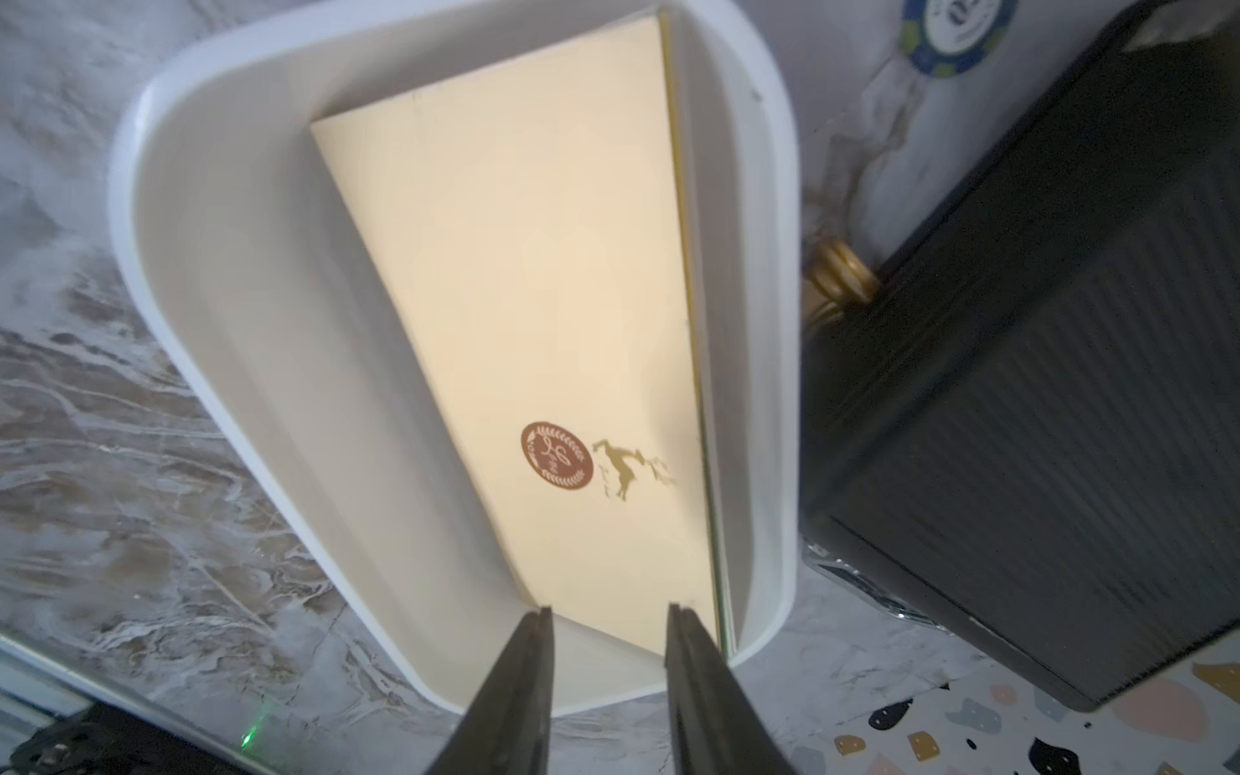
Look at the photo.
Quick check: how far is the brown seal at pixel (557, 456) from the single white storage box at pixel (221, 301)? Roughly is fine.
Approximately 106 mm.
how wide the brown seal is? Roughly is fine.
My estimate is 30 mm.
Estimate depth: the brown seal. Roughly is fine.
The camera is 159 mm from the brown seal.
